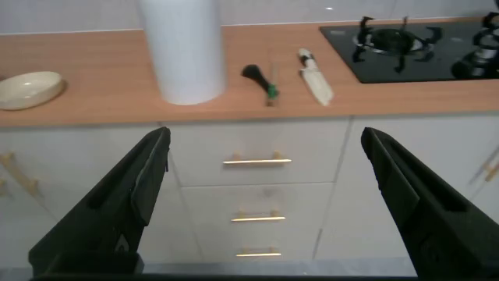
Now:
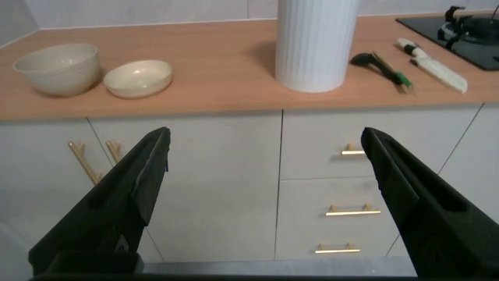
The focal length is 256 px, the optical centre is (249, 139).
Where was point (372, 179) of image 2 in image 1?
[270, 187]
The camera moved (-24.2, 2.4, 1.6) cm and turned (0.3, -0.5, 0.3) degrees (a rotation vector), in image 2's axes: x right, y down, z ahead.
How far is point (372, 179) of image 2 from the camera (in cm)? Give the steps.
Match in image 1: (270, 187)
Lens distortion: small
Without the rotation = (270, 187) rotated by (-0.3, 0.5, -0.3) degrees = (273, 188)
Shift in x = 273 - 372 = -99 px
Pixels from centre = 273 - 249 = 24 px
Depth = (focal length * move right - pixels from centre * move ahead) / shift = (256 * (-24.2) - 24 * 1.6) / (-99) = (-6195.2 - 38.4) / (-99) = -6233.6 / (-99) = 63.0 cm
